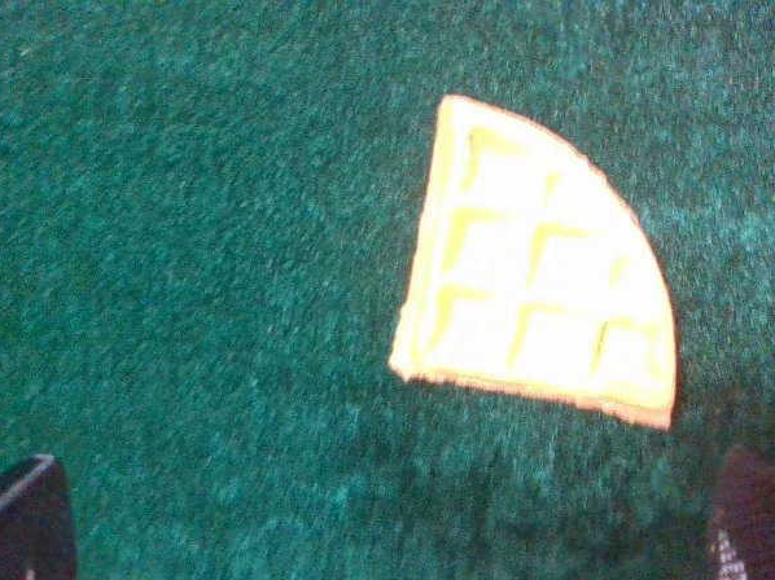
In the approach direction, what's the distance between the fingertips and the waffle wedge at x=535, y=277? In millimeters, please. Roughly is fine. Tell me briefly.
Estimated 110 mm.
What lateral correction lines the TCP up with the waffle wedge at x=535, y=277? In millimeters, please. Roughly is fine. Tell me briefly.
For the waffle wedge at x=535, y=277: 45 mm right.
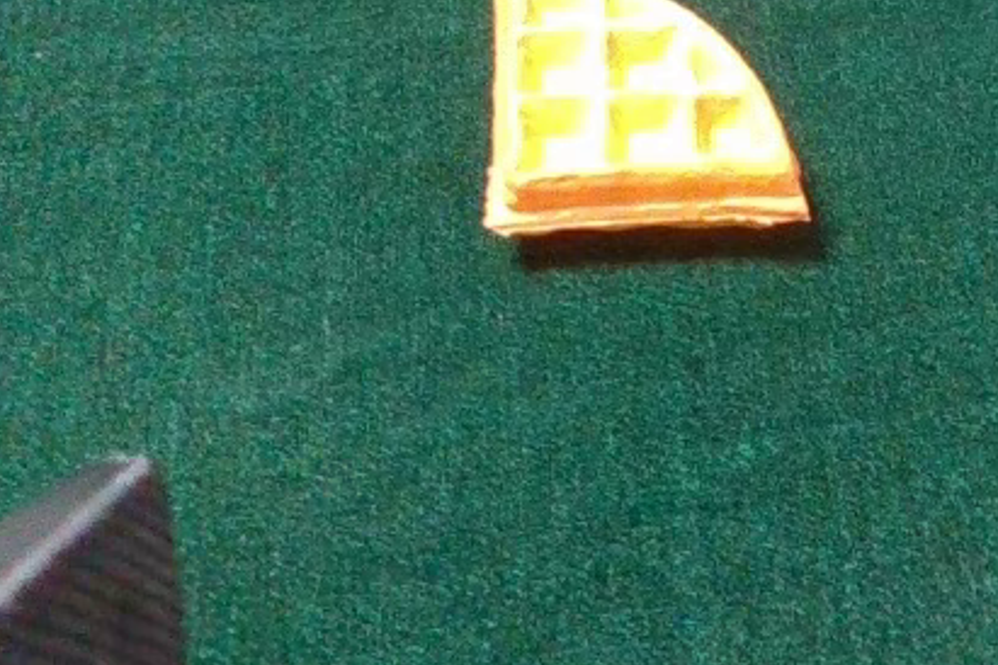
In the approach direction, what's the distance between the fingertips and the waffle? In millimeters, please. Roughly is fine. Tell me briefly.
Estimated 272 mm.
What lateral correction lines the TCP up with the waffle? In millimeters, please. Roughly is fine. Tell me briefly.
For the waffle: 15 mm left.
